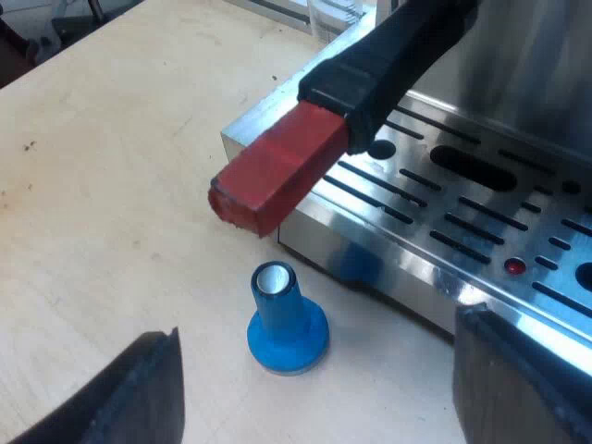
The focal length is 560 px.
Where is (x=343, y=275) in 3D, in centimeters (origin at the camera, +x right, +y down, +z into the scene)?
(2.5, 2.7, 35.9)

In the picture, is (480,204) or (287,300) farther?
(480,204)

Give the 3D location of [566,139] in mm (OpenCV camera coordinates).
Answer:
(159, -57, 345)

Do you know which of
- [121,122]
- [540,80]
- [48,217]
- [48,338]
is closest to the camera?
[540,80]

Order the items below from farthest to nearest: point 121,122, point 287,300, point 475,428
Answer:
1. point 121,122
2. point 287,300
3. point 475,428

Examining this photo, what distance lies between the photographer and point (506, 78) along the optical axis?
346mm

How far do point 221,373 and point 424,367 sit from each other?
0.122 meters

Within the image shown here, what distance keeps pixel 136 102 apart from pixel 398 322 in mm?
327

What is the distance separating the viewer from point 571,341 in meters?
0.274

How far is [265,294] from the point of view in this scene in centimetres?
29.8

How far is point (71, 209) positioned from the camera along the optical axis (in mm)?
450

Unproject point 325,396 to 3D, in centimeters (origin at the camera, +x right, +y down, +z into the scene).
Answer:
(1.2, 9.6, 33.1)

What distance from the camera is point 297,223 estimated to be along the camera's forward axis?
35.9 cm

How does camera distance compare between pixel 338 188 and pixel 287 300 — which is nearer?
pixel 287 300

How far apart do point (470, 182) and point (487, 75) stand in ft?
0.228

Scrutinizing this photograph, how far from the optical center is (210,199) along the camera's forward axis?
0.578 ft

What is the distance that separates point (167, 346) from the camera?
102 mm

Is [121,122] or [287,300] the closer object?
[287,300]

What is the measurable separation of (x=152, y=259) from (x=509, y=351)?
34.7 centimetres

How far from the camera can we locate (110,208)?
1.463 ft

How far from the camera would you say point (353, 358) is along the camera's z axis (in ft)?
1.126

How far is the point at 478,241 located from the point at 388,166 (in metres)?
0.077

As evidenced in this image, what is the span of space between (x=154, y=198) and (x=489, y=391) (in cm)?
38.4
